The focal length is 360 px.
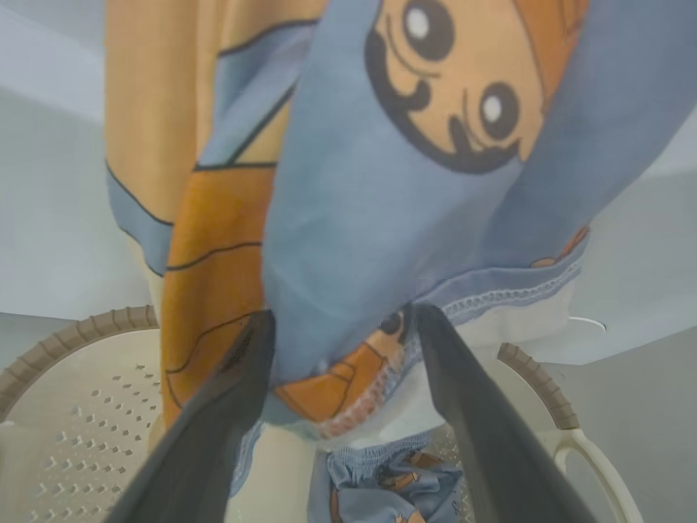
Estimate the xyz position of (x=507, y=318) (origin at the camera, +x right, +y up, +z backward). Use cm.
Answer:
(5.6, -2.0, -12.6)

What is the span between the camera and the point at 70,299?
0.670 feet

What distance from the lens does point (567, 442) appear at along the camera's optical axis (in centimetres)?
17.9

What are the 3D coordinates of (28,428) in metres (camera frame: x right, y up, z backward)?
(-0.154, -0.080, -0.169)

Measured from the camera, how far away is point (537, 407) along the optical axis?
0.621 ft

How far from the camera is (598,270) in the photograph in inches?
7.11

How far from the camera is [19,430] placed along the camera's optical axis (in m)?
0.17

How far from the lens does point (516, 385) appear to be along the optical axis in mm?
194

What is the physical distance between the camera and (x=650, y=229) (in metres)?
0.15

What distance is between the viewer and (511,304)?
0.12 m

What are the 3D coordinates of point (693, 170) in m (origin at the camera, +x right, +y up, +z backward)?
(0.119, 0.031, -0.116)

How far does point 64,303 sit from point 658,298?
1.168 ft

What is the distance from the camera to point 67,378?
17.2 cm
